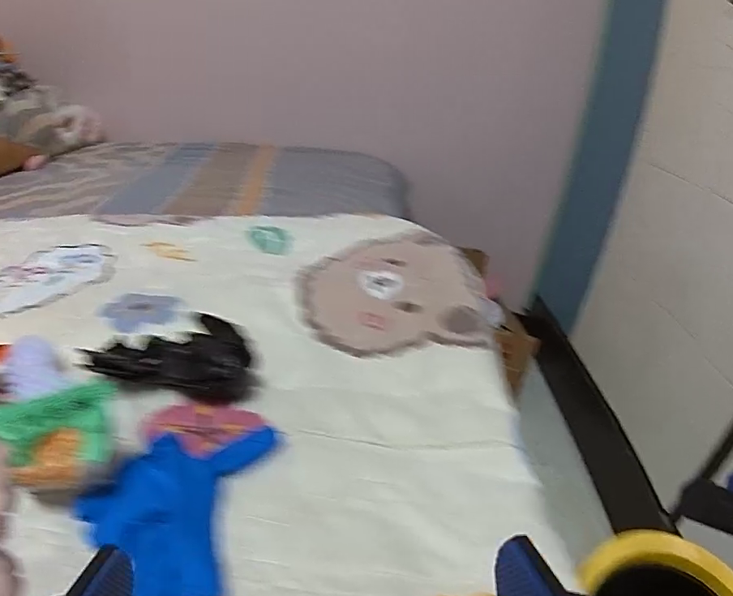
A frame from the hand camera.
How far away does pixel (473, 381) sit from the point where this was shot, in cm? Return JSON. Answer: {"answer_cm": 38.9}
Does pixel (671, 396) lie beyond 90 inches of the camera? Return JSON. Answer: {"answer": false}
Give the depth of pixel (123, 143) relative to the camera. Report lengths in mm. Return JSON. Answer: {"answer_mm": 1524}
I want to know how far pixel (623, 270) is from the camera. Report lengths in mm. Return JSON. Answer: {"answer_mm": 1275}
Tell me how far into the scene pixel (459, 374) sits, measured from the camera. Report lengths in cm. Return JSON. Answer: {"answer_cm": 39.6}
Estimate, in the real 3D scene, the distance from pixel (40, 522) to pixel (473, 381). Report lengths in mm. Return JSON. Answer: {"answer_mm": 325}
